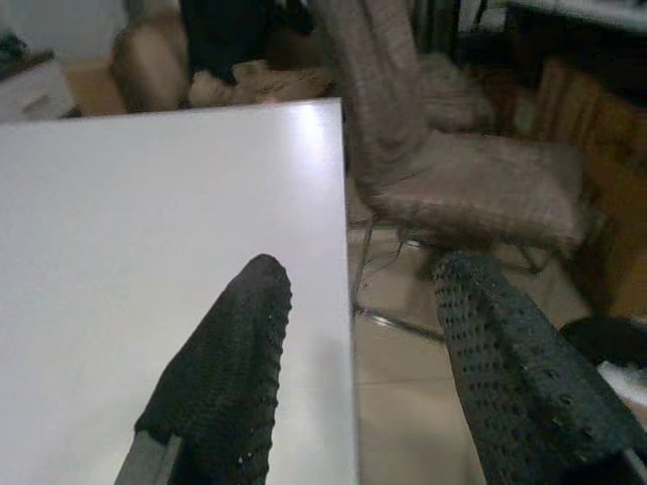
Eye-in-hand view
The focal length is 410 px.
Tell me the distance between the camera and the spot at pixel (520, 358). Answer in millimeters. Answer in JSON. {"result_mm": 64}
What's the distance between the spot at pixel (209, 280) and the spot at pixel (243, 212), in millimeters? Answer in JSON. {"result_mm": 83}
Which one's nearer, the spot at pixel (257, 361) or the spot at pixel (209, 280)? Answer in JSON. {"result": "spot at pixel (257, 361)"}
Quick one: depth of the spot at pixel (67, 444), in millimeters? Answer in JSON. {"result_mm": 197}
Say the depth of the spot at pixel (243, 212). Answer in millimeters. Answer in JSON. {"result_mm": 349}
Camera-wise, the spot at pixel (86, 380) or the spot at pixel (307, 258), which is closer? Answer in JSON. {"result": "spot at pixel (86, 380)"}
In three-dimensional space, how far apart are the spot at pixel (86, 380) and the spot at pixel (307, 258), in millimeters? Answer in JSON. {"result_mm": 151}
